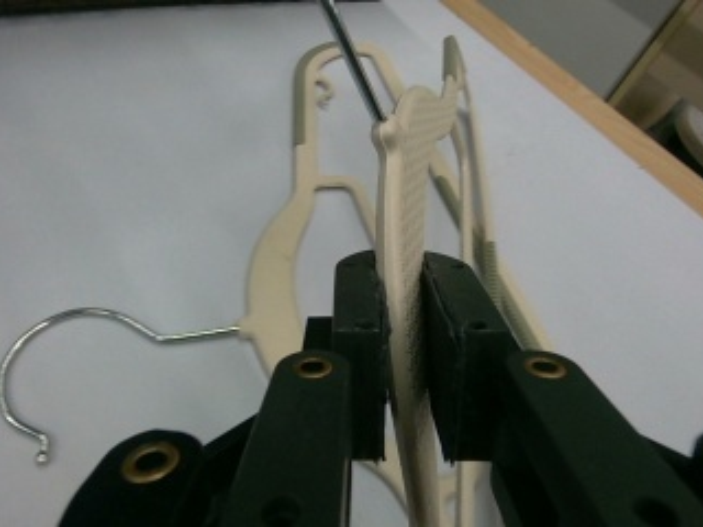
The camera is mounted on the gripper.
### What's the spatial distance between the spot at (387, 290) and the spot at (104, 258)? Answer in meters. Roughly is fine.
It's about 0.14 m.

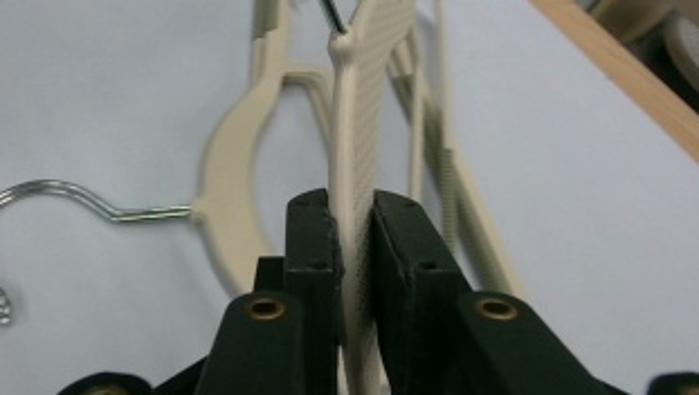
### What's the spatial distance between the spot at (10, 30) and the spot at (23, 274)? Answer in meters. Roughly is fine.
It's about 0.12 m.

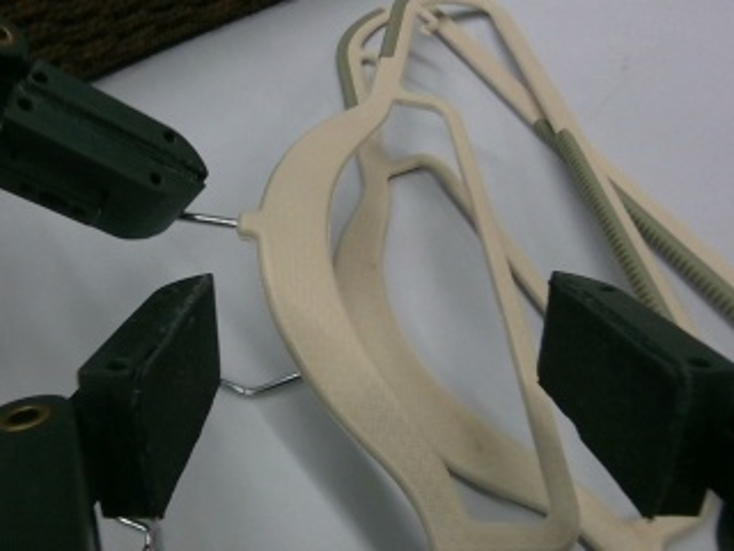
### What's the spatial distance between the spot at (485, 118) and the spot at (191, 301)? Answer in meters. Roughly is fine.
It's about 0.19 m.

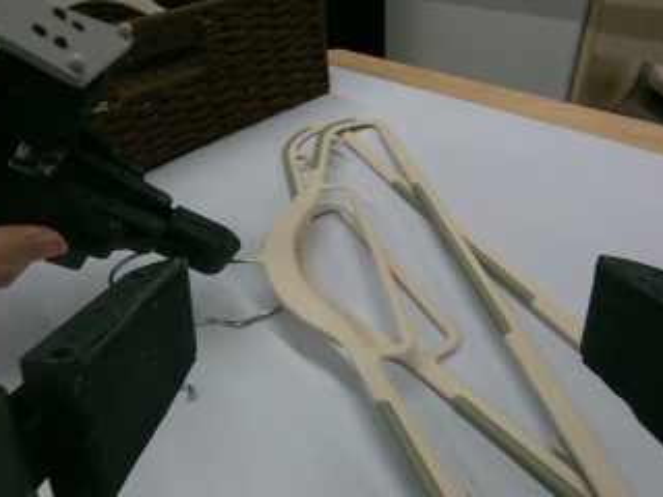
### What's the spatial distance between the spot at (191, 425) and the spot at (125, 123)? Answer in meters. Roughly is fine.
It's about 0.27 m.

